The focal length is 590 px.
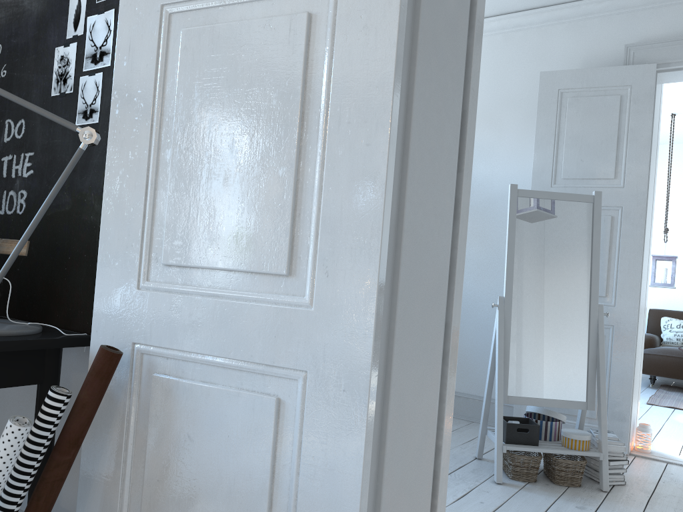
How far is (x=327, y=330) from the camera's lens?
41.4 inches

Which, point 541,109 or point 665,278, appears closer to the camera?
point 541,109

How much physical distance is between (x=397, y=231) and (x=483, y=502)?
1.94 m

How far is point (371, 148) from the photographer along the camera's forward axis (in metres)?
1.03

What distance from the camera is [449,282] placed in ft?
4.28

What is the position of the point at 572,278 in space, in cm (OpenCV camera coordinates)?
(120, 6, 308)

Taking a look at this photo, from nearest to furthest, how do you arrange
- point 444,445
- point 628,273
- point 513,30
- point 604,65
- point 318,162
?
1. point 318,162
2. point 444,445
3. point 628,273
4. point 604,65
5. point 513,30

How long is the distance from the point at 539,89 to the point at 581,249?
126 centimetres

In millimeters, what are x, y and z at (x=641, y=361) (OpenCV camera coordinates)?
(1914, 606, 3776)

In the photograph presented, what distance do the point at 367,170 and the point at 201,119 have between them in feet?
1.27

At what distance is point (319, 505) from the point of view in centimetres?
104

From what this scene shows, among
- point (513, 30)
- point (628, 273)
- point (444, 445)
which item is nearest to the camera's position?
point (444, 445)

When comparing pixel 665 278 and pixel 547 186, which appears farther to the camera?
pixel 665 278

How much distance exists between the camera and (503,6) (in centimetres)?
394

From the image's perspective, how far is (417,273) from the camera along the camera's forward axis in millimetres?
1136

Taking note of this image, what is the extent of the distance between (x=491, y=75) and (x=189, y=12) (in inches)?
133

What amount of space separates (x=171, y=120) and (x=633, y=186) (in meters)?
3.12

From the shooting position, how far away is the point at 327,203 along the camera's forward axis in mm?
1061

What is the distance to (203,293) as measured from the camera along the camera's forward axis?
3.85 feet

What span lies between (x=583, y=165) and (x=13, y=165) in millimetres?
3140

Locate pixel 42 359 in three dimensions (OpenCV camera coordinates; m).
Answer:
(-0.67, 0.21, 1.32)

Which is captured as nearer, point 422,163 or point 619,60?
point 422,163

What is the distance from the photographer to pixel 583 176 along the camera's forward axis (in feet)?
12.0
